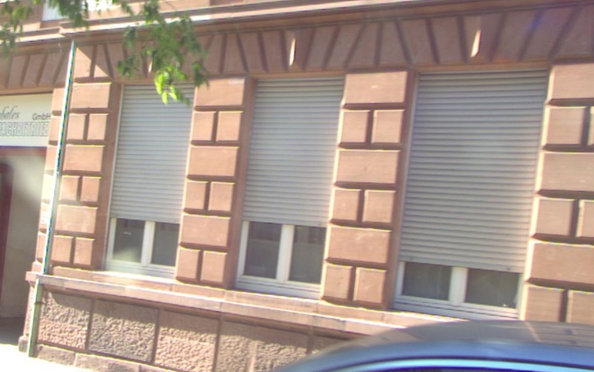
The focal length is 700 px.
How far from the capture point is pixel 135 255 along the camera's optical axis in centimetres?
865

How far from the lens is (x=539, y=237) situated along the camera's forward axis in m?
6.43

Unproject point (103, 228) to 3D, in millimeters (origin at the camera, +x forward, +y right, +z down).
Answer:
(8495, -2416, 488)

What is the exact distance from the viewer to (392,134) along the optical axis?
7.10 meters

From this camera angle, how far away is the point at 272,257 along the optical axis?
805cm

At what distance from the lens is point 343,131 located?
7.32 m

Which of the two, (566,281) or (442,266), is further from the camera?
(442,266)

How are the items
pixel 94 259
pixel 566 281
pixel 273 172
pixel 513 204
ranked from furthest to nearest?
pixel 94 259 > pixel 273 172 > pixel 513 204 > pixel 566 281

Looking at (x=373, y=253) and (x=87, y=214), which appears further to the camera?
(x=87, y=214)

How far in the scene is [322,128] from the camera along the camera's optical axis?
7.64 m

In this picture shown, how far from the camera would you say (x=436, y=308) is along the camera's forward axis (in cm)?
694

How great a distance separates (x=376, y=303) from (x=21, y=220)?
23.8ft

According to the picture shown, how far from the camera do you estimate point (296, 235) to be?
25.8ft

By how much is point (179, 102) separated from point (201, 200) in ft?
10.5

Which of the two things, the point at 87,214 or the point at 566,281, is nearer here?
the point at 566,281

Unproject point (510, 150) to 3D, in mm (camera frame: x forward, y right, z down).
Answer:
(6854, 1940, -282)

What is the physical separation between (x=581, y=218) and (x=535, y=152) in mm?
740

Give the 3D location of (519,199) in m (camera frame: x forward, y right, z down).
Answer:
(6.75, 2.01, 0.15)

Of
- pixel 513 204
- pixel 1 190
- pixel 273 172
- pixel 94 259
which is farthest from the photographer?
pixel 1 190

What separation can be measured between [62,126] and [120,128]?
3.02ft

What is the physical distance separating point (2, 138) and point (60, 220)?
6.51 feet

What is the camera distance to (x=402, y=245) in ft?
23.4

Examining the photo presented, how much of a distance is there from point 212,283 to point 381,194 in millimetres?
2085
